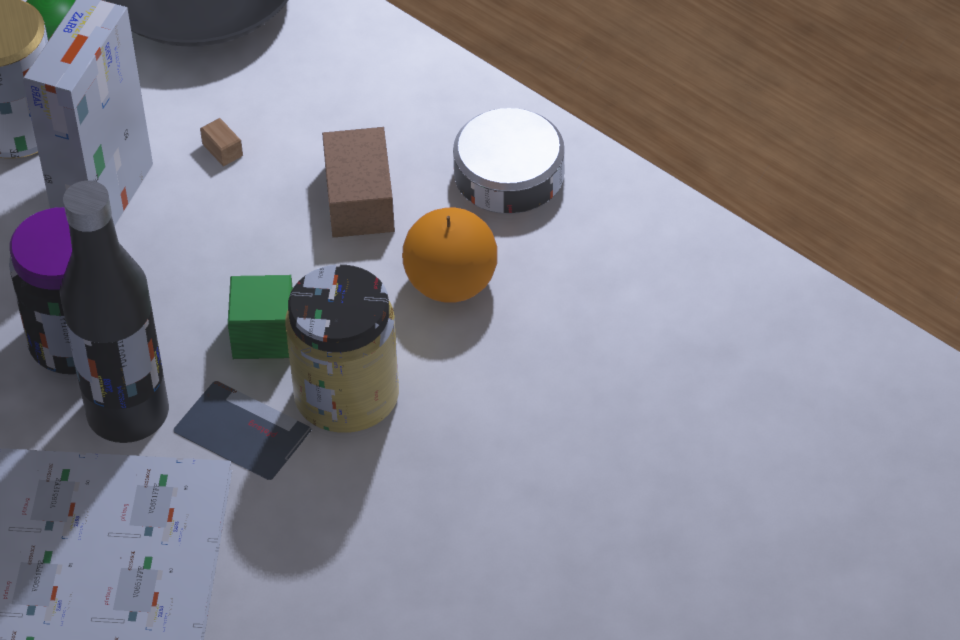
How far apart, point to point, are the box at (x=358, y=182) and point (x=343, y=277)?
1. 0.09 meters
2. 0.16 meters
2.
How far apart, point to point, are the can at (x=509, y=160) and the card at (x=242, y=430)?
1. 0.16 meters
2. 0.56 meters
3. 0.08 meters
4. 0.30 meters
4.
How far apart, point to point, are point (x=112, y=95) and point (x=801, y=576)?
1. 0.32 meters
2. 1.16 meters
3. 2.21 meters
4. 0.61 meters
4.
